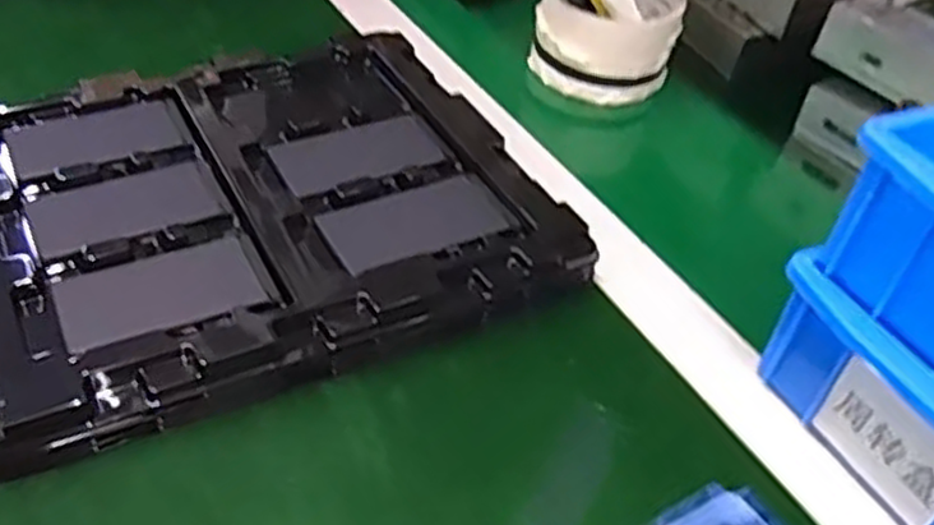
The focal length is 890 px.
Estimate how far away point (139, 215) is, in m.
0.409
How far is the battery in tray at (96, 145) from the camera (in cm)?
44.9
